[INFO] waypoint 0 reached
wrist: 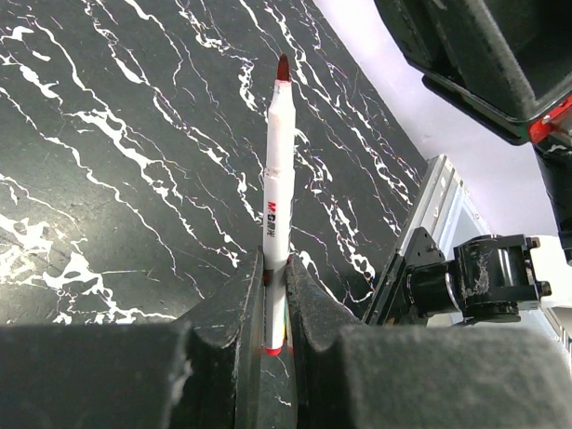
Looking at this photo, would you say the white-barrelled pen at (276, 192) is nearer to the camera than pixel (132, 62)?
yes
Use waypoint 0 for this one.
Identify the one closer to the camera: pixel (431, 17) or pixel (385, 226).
pixel (431, 17)
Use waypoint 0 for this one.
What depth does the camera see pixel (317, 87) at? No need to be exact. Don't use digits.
forty-eight centimetres
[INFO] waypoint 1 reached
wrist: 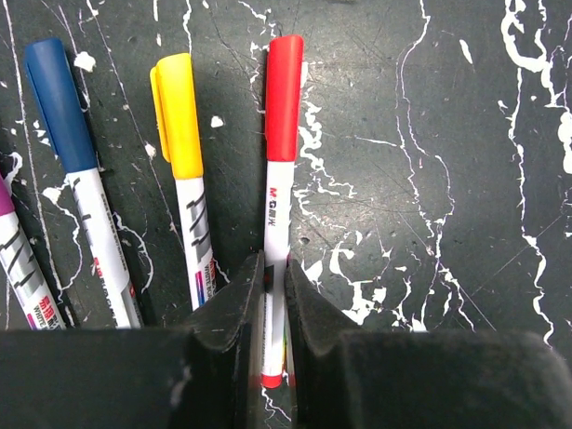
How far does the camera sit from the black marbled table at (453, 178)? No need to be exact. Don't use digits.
sixteen centimetres
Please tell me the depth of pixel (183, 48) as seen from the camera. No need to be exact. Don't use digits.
thirteen centimetres
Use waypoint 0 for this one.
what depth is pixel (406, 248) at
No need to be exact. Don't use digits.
forty-nine centimetres
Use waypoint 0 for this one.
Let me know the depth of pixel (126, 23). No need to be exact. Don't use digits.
thirty-two centimetres
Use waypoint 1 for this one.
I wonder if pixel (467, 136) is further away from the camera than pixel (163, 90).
yes
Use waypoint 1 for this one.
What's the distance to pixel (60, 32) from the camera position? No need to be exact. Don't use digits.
twelve centimetres
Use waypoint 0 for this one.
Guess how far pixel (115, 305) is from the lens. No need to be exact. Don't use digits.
twenty-five centimetres
